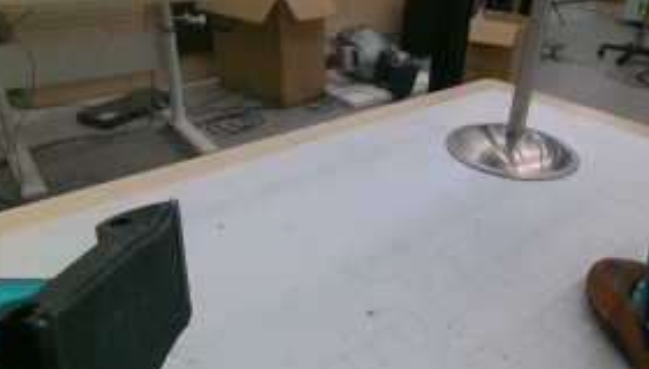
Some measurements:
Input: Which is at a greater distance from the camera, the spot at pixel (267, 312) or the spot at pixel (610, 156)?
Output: spot at pixel (610, 156)
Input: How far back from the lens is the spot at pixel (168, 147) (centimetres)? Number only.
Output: 205.8
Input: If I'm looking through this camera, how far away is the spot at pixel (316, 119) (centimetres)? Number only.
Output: 230.2
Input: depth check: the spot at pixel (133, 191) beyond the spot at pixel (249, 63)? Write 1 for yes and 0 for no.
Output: 0
